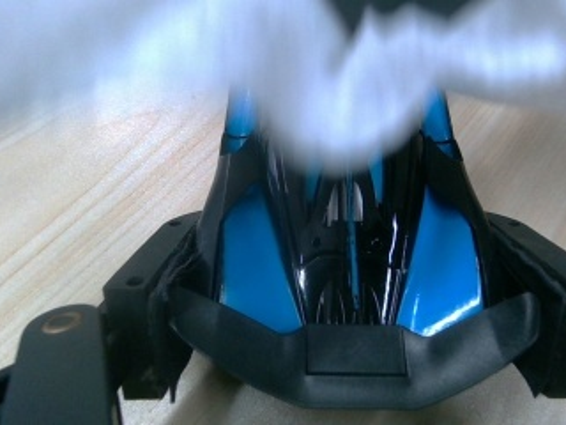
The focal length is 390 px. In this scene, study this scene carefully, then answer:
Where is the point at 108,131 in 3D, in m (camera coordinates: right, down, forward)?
(-0.061, -0.028, 0.137)

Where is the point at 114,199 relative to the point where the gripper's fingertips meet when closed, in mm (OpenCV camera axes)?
(-68, -12, 10)

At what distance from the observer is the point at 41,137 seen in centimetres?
13.6

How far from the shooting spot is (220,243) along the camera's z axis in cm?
7.4

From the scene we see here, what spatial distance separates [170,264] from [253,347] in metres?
0.023

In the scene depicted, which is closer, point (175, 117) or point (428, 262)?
point (428, 262)

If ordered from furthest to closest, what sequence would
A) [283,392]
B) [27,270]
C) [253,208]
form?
1. [27,270]
2. [253,208]
3. [283,392]

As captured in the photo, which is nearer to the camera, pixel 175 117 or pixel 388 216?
pixel 388 216

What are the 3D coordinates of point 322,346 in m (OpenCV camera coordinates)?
(0.007, 0.022, 0.062)

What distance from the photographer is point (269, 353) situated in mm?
61

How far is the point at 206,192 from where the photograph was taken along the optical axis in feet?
0.402

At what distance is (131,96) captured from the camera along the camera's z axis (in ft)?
0.476

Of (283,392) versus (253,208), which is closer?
(283,392)

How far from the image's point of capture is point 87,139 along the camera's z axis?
0.135 meters

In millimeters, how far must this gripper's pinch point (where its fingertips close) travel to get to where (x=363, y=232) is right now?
39

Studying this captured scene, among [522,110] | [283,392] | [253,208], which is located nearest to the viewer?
[283,392]

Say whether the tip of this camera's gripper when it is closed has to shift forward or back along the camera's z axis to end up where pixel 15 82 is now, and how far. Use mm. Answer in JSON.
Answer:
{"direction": "forward", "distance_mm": 38}

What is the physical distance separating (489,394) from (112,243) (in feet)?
0.356

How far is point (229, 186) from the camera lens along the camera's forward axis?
0.266ft

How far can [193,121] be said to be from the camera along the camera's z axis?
0.451ft

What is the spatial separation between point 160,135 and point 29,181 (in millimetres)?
43

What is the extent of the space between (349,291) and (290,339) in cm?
1.4

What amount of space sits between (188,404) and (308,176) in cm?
6.2

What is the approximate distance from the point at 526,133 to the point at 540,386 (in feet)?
0.320

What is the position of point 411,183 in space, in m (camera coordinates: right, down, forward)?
(0.027, -0.006, 0.080)

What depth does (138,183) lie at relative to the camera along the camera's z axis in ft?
0.410

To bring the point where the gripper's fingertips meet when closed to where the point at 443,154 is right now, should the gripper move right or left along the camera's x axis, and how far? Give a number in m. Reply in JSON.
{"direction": "right", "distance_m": 0.020}
